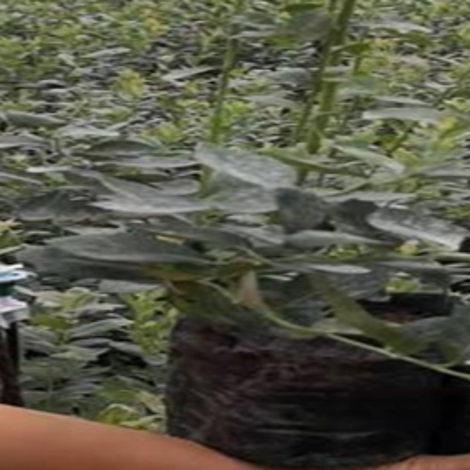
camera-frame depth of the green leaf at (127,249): 1.18 metres
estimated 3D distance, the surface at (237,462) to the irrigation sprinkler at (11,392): 0.15 metres
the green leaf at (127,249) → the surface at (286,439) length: 0.14 metres
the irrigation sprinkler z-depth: 1.28 metres
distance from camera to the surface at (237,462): 1.23 metres
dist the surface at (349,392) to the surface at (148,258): 0.14 metres
